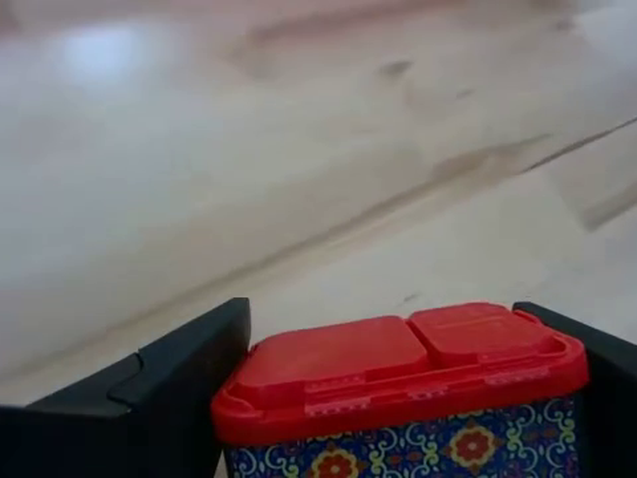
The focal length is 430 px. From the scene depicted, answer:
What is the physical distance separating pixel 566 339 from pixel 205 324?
70 millimetres

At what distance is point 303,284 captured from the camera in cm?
17.4

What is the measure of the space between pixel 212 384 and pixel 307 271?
0.311ft

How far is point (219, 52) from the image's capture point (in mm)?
213

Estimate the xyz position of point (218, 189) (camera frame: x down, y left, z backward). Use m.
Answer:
(-0.021, 0.042, -0.183)

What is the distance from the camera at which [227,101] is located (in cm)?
20.2

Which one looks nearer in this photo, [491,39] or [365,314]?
[365,314]

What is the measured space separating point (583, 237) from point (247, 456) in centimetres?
21.0

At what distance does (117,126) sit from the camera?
186mm

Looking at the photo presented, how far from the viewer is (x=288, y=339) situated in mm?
94

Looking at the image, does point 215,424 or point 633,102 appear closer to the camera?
point 215,424

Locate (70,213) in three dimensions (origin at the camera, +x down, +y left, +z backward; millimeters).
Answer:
(-10, 93, -167)

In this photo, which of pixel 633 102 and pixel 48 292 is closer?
pixel 48 292

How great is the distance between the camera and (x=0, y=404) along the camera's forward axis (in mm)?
139

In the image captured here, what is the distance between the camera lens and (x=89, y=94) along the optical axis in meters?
0.189

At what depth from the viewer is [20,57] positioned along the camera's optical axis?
19.0 centimetres

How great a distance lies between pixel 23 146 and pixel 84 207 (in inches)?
1.42

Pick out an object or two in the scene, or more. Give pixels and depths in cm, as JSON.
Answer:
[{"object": "small tin", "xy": [405, 385], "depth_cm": 6.8}]
